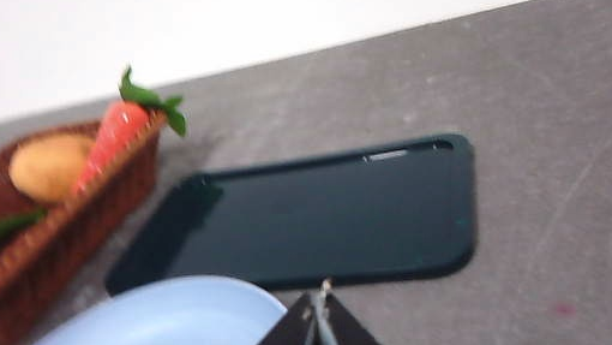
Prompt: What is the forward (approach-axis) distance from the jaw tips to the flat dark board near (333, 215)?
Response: The flat dark board near (333, 215): 24.9 centimeters.

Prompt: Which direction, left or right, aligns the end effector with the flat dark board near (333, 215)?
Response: That's right.

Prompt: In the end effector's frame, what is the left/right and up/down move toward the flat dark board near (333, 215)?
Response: Move 1.3 centimeters right and 7.9 centimeters down.

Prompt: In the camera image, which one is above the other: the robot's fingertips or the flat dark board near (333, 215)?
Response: The flat dark board near (333, 215) appears above the robot's fingertips in the camera image.

